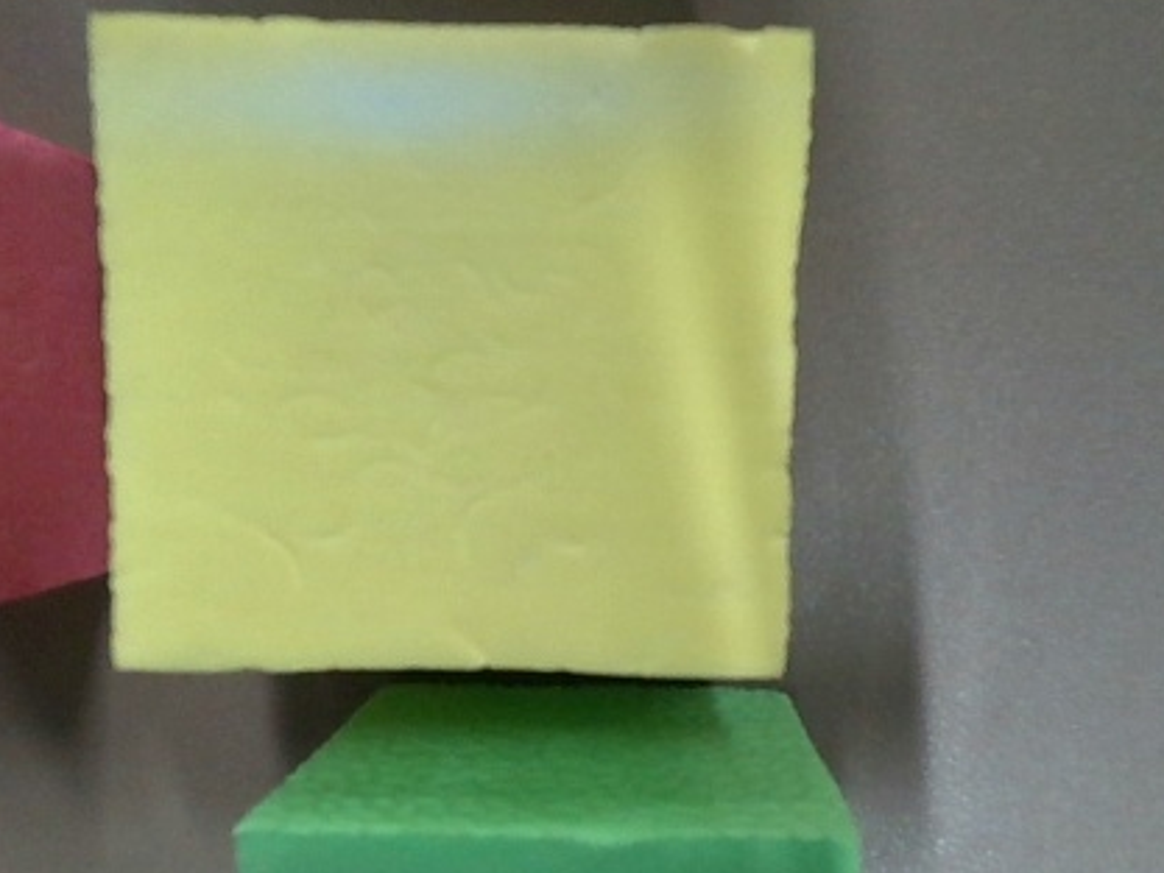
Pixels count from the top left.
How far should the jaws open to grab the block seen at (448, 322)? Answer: approximately 2.4 in
